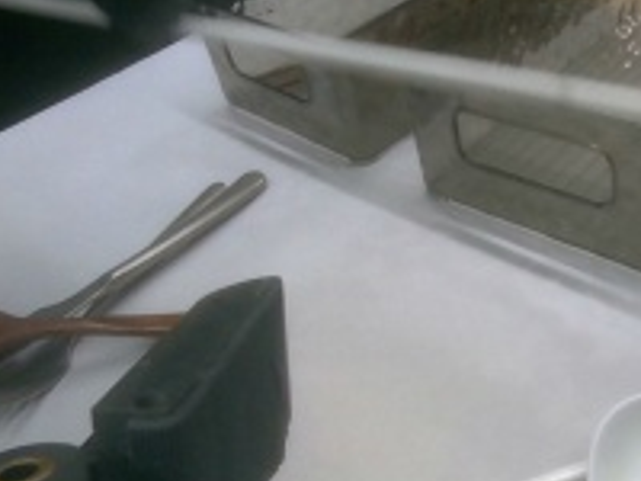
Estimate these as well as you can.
**Question:** Say whether point [254, 142] sits closer to the lens than point [197, 46] does. True or false?
**Answer:** true

**Question:** From the camera, how far is point [24, 363]?
**Answer:** 351 mm

**Question:** Is point [623, 68] in front of point [517, 168], as seen from the camera? True or false?
**Answer:** false

**Question:** Using depth, how far is point [197, 46] from point [623, 68]?
**Answer:** 346 mm

**Question:** depth from camera for point [68, 328]
**Answer:** 340 mm

**Question:** What distance is point [491, 293] from the camera at?
**Answer:** 307 mm

**Question:** How far is point [24, 363] away from point [68, 328]?
**Answer:** 31 mm

